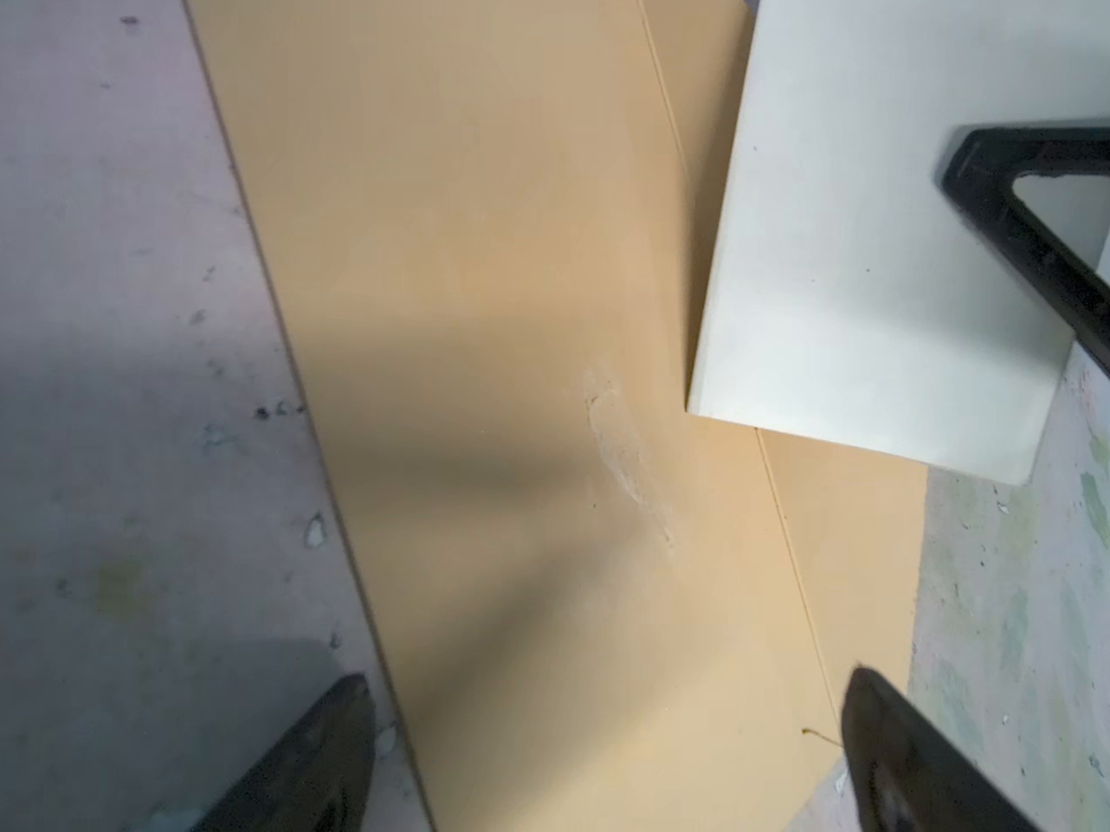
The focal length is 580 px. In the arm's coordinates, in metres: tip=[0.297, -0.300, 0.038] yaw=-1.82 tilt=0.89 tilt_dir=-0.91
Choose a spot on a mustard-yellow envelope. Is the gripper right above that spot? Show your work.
Mustard-yellow envelope: at (497, 244)
Spot straight below the gripper: (513, 660)
Error right in the image ≈ -0.007 m
Error up in the image ≈ 0.080 m
Image right, in the arm's axes = (cos(yaw), sin(yaw)) = (cos(-1.82), sin(-1.82)) = (-0.247, -0.969)
Image up, in the arm's axes = (-sin(yaw), cos(yaw)) = (0.969, -0.247)
Move = error right * image right + error up * image up = -0.007 * (-0.247, -0.969) + 0.080 * (0.969, -0.247) = (0.079, -0.013) m
New position = tip + move = (0.297, -0.300) + (0.079, -0.013) = (0.376, -0.313) m
Distance to move = sqrt(0.079^2 + (-0.013)^2) = 0.080 m
Lined up (within 0.02 m)? 0.080 >= 0.02, so no
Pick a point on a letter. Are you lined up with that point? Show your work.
Letter: at (901, 170)
Spot straight below the gripper: (513, 660)
Error right in the image ≈ 0.088 m
Error up in the image ≈ 0.108 m
Image right, in the arm's axes = (cos(yaw), sin(yaw)) = (cos(-1.82), sin(-1.82)) = (-0.247, -0.969)
Image up, in the arm's axes = (-sin(yaw), cos(yaw)) = (0.969, -0.247)
Move = error right * image right + error up * image up = 0.088 * (-0.247, -0.969) + 0.108 * (0.969, -0.247) = (0.083, -0.112) m
New position = tip + move = (0.297, -0.300) + (0.083, -0.112) = (0.380, -0.412) m
Distance to move = sqrt(0.083^2 + (-0.112)^2) = 0.139 m
Lined up (within 0.02 m)? 0.139 >= 0.02, so no
